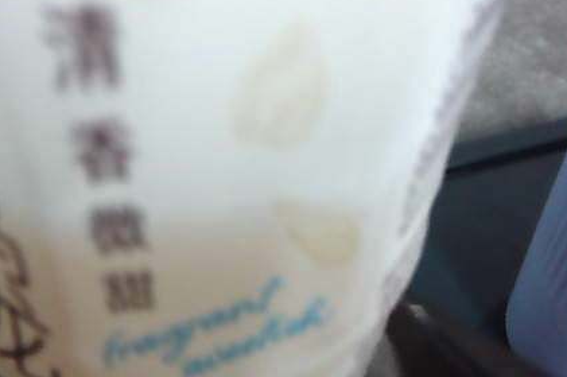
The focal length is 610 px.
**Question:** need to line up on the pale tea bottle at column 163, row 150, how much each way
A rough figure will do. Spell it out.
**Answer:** left by zero centimetres, up by six centimetres

